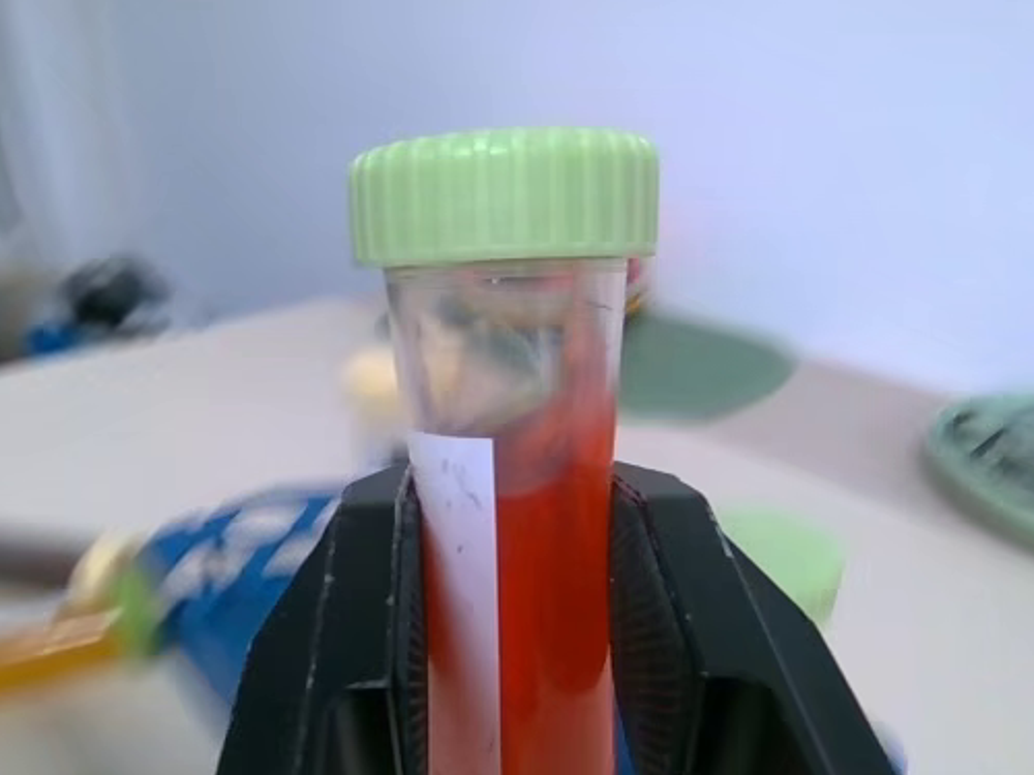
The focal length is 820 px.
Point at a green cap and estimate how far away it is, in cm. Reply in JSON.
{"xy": [515, 191], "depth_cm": 7.4}
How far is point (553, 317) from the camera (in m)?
0.081
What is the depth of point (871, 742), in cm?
6.5
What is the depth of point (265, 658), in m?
0.070
